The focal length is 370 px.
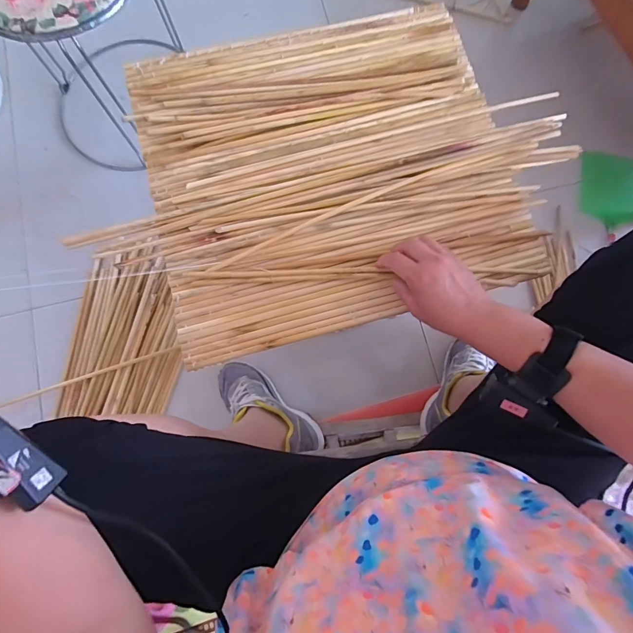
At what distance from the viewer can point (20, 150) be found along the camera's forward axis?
0.900 metres

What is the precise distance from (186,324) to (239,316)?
69mm

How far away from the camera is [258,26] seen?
947 millimetres

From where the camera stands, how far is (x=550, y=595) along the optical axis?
202mm

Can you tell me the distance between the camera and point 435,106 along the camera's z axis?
0.512 metres

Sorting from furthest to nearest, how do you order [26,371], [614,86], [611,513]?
[614,86] > [26,371] > [611,513]

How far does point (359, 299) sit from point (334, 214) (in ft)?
0.376

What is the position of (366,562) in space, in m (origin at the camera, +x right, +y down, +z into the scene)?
(0.037, 0.182, 0.277)

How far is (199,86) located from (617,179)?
93.7cm

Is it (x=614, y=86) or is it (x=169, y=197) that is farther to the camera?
(x=614, y=86)

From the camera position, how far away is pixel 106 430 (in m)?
0.388

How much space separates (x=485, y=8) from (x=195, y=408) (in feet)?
3.985

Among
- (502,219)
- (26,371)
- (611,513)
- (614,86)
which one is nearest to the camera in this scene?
(611,513)

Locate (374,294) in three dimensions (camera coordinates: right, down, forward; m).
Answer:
(0.073, -0.028, 0.467)

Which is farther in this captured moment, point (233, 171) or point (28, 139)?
point (28, 139)

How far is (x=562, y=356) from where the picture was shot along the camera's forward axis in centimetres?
34.7

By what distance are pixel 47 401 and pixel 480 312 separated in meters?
0.867

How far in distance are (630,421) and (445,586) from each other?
218 millimetres

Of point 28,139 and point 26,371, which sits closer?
point 26,371

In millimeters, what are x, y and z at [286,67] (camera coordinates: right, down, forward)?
(-43, -355, 527)

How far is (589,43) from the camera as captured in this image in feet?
2.907

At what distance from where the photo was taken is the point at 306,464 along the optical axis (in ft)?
1.696

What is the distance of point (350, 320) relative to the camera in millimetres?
469
